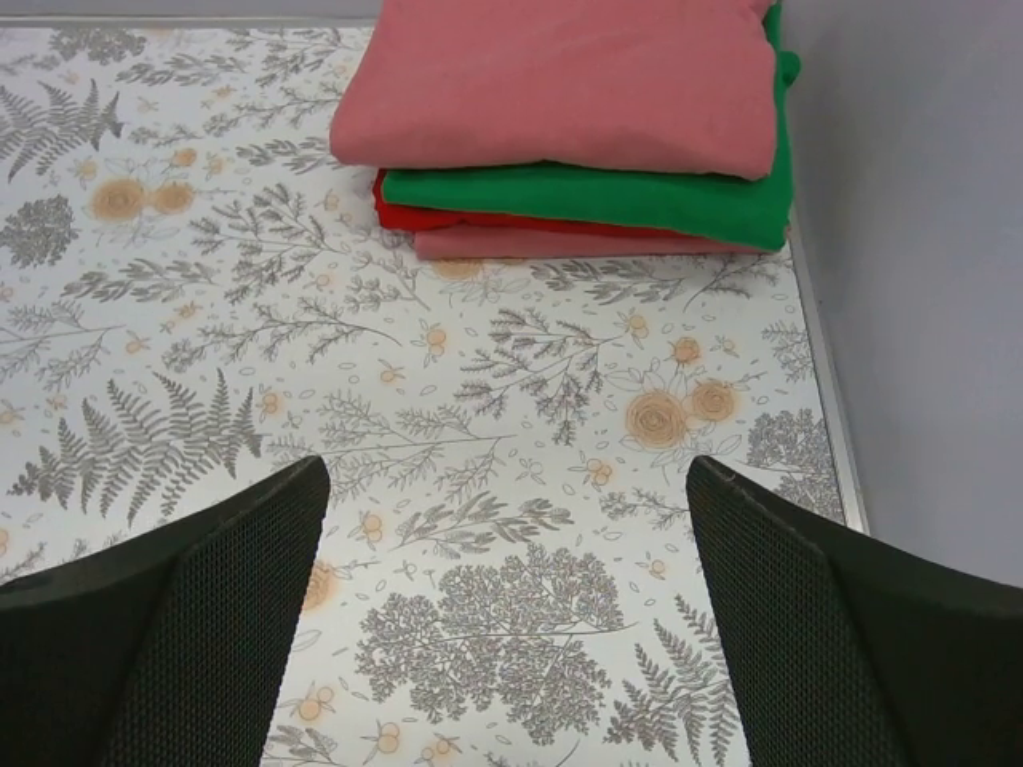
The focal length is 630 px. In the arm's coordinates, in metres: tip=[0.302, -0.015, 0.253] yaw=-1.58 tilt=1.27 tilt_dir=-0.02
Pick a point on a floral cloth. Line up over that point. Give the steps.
Floral cloth: at (214, 318)
Spot straight below the gripper: (509, 582)
Gap right in the picture ≈ -0.205 m
Gap up in the picture ≈ 0.175 m
Picture right, in the arm's axes = (cos(yaw), sin(yaw)) = (cos(-1.58), sin(-1.58)) = (-0.009, -1.000)
Picture up, in the arm's axes = (-sin(yaw), cos(yaw)) = (1.000, -0.009)
Move = gap right × picture right + gap up × picture up = -0.205 × (-0.009, -1.000) + 0.175 × (1.000, -0.009) = (0.177, 0.203) m
Target = tip + move = (0.302, -0.015) + (0.177, 0.203) = (0.479, 0.188) m
Length of the move = √(0.177² + 0.203²) = 0.269 m
Already lined up (within 0.02 m)? 0.269 ≥ 0.02, so no
